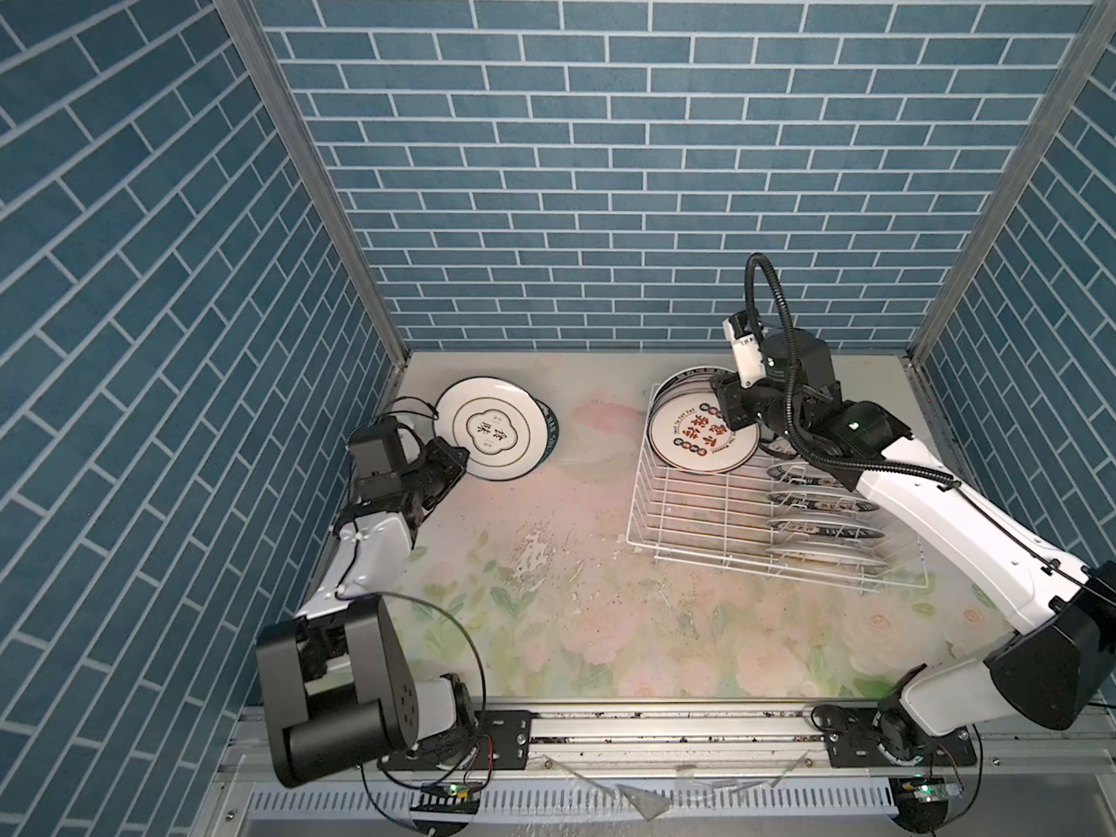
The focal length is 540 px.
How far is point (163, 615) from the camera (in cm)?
64.5
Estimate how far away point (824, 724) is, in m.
0.760
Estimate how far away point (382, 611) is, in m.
0.452
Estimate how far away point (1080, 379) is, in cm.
81.7
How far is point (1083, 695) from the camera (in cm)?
44.2
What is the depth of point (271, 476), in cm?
83.4
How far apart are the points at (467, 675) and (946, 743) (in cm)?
68.0
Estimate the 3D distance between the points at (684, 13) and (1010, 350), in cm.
78.2
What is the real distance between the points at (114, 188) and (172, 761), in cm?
66.8
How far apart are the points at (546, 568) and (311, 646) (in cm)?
48.3
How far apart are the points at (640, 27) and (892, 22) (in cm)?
35.9
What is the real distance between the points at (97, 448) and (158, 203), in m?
0.291
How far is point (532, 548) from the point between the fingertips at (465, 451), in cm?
20.2
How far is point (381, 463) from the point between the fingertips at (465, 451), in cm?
22.3
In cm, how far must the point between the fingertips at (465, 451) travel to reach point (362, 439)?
23.4
